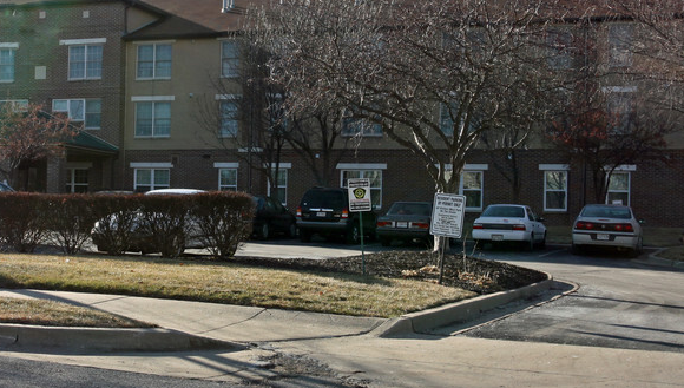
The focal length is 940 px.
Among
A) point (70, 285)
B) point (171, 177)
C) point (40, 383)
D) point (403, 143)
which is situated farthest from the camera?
point (171, 177)

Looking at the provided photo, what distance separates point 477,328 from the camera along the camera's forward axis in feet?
37.8

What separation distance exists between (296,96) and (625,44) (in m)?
7.96

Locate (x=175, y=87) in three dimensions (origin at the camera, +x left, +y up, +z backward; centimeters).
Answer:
(727, 462, -4014)

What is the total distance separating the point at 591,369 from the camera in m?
9.02

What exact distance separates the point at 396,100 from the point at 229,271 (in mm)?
4338

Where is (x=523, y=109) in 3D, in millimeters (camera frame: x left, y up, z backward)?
(-3147, 1505, -16744)

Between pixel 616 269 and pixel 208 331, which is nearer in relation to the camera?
pixel 208 331

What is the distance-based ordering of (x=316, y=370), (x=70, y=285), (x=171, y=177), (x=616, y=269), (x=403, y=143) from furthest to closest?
(x=171, y=177), (x=616, y=269), (x=403, y=143), (x=70, y=285), (x=316, y=370)

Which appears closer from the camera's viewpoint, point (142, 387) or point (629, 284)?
point (142, 387)

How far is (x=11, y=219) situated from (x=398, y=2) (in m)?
8.71

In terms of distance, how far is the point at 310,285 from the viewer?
1333 centimetres

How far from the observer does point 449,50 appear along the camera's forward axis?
16.0m

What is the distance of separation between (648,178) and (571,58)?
18.1 metres

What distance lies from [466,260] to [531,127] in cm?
318

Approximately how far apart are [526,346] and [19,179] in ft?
113

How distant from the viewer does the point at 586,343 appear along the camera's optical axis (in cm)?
1065

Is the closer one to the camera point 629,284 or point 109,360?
point 109,360

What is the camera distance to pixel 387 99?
1705 centimetres

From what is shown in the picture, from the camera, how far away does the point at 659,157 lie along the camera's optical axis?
1341 inches

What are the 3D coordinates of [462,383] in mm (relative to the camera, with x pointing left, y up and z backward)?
(-1001, -1590, -8163)

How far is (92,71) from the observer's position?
134ft

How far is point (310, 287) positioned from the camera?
13.2 meters
